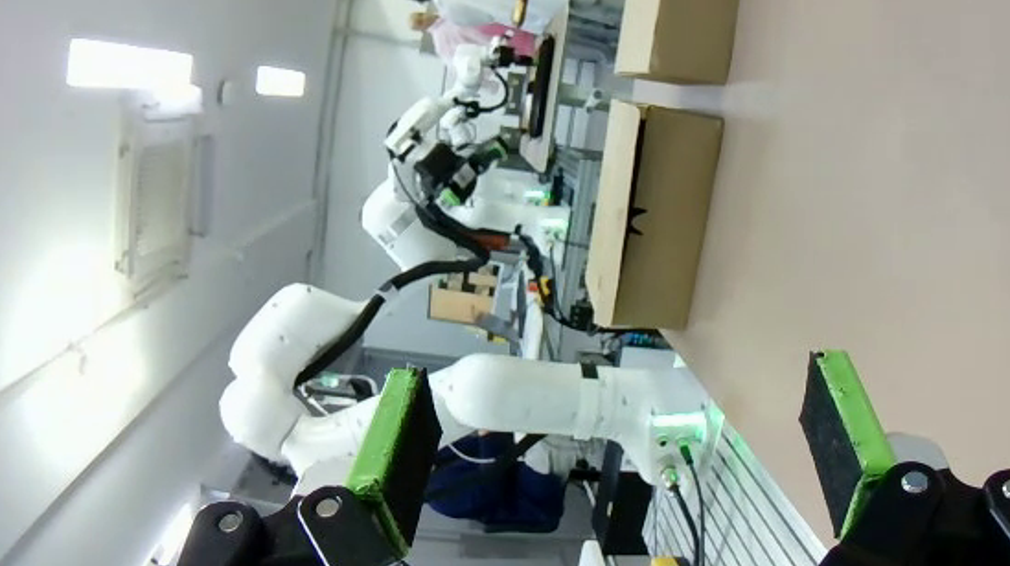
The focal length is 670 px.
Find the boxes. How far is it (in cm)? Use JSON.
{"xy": [654, 210], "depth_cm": 69.6}
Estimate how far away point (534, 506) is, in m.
2.773
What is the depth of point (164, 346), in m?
2.906
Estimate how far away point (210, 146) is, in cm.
333.1
